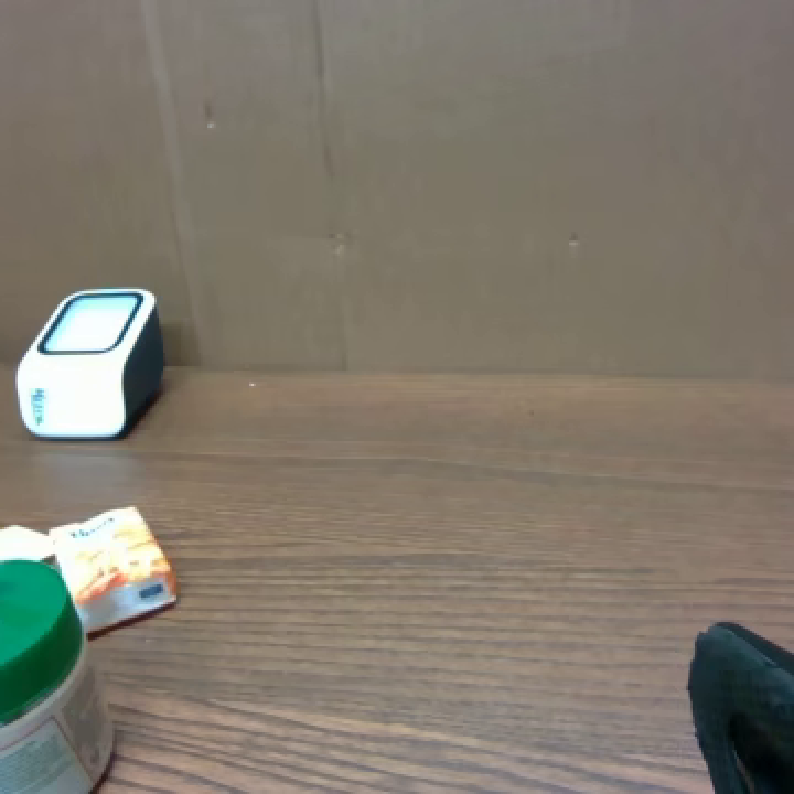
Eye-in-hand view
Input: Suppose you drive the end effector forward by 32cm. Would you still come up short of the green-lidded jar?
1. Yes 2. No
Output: 2. No
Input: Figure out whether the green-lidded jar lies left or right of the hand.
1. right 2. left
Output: 2. left
